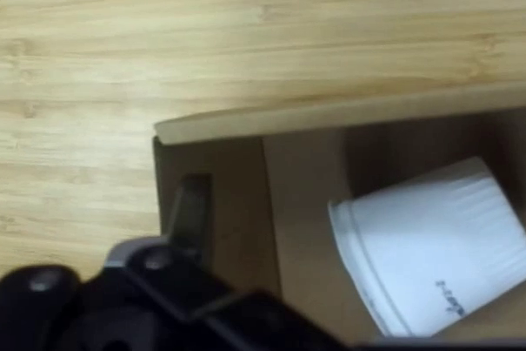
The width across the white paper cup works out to 47 millimetres.
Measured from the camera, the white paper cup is 169 millimetres away.
